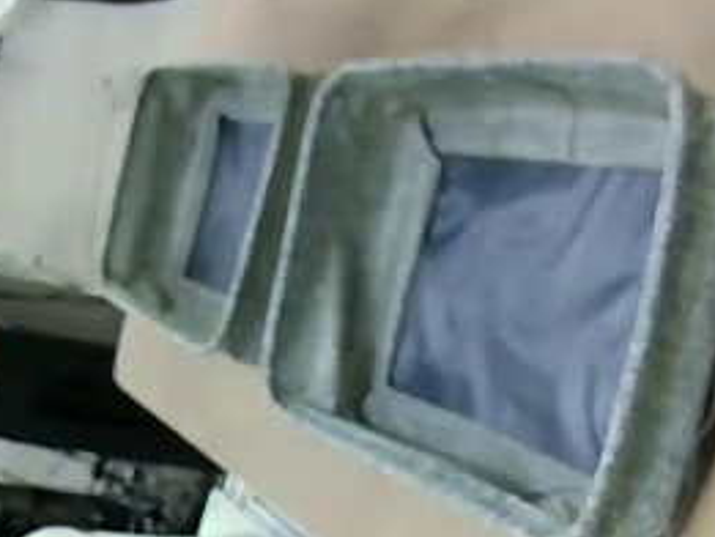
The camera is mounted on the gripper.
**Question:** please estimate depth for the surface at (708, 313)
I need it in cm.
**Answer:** It's 42.3 centimetres away.

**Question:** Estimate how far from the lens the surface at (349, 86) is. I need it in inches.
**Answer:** Roughly 24.6 inches from the viewpoint.

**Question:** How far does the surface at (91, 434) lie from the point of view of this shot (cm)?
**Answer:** Maybe 210.4 centimetres.

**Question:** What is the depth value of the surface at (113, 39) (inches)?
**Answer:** I'd say 164.1 inches.

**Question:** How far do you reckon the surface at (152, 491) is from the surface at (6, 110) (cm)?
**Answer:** Roughly 297.0 centimetres in a straight line.

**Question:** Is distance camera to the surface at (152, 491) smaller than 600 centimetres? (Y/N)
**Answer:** Y

